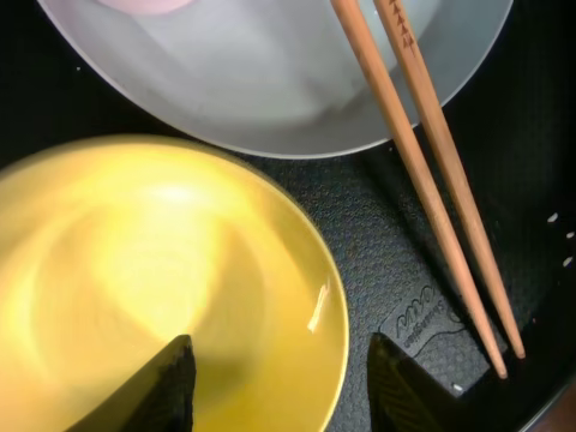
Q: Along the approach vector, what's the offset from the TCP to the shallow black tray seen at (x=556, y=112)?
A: 4.9 inches
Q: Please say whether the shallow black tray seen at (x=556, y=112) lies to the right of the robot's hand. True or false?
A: true
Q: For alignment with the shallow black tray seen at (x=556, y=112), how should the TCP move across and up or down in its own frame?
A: 5.4 inches to the right / 1.4 inches up
